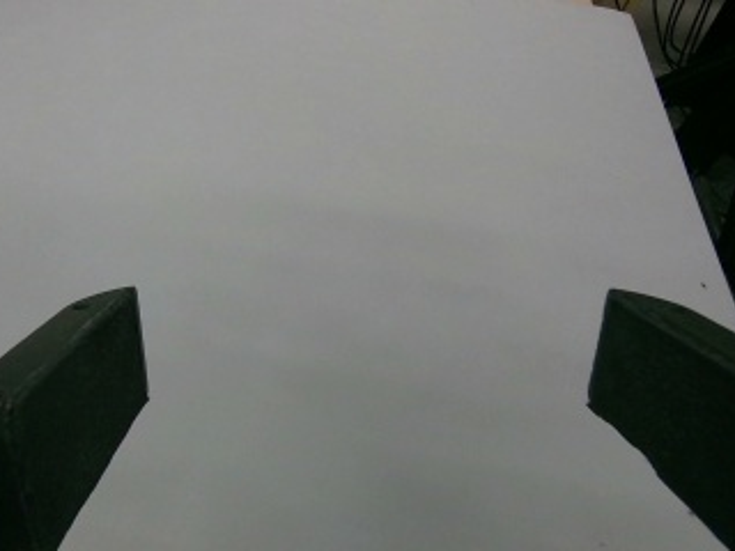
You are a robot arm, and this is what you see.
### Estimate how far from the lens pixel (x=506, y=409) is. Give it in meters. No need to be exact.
0.15m

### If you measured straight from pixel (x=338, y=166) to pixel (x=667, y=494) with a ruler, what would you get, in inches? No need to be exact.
6in

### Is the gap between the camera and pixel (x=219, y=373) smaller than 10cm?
no

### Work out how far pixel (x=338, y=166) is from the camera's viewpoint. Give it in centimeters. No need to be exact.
20cm

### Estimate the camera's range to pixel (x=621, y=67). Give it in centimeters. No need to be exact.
28cm

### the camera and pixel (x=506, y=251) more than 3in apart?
yes

